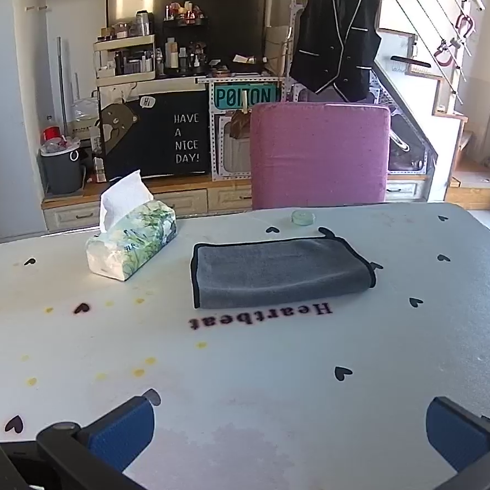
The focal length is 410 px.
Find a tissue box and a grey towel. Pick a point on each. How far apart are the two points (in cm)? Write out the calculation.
Tissue box: pixel (117, 251), depth ≈ 64.8 cm
Grey towel: pixel (298, 269), depth ≈ 71.5 cm
Difference in the image plane ≈ 30.5 cm
Depth difference = 71.5 − 64.8 = 6.7 cm
Straight-line distance = √(difference in the image plane² + depth difference²) = √(30.5² + 6.7²) = 31.2 cm
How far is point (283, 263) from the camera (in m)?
0.732
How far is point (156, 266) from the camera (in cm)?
72.5
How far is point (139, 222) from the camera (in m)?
0.702
